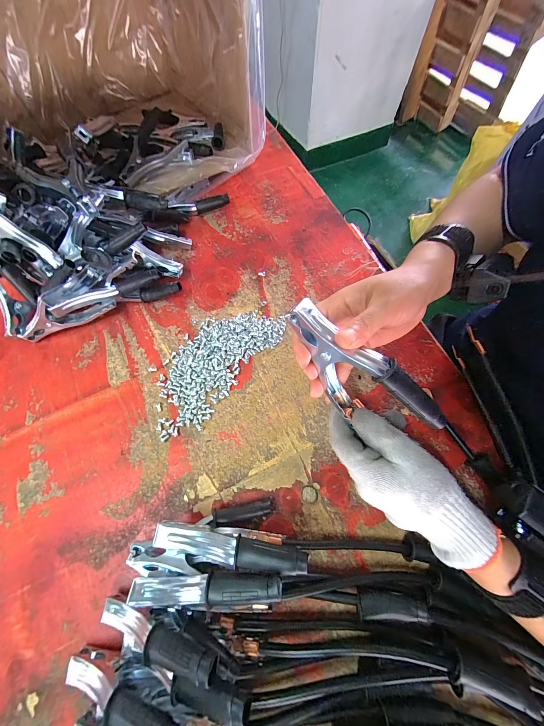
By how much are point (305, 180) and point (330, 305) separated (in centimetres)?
41.7

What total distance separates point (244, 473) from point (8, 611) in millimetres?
279

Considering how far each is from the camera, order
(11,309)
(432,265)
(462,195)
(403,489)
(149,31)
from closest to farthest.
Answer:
(403,489), (432,265), (462,195), (11,309), (149,31)

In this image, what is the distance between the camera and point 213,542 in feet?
0.767

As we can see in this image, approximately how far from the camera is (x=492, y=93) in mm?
1503

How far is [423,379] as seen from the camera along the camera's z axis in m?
0.358

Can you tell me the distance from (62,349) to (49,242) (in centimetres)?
14.6

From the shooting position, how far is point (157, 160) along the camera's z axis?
473mm

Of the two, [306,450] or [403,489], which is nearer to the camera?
[403,489]

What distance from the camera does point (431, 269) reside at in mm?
234

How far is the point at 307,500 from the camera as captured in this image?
0.305 m

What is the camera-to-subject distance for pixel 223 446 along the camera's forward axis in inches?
12.86

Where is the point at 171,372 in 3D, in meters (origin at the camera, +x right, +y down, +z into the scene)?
(-0.138, 0.014, 0.358)

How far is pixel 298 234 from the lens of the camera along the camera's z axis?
0.461 m

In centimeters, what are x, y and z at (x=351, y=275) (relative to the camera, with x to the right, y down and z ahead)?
(12.5, -13.7, 42.4)

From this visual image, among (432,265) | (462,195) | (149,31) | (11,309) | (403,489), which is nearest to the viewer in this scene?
(403,489)

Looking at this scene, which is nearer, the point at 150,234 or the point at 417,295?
the point at 417,295

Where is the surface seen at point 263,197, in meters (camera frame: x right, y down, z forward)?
(-0.018, -0.307, 0.498)

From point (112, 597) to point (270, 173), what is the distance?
2.234 ft

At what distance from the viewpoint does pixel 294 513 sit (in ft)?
0.982

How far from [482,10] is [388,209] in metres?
0.808

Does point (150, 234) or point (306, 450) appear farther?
point (150, 234)

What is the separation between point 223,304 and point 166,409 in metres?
0.177
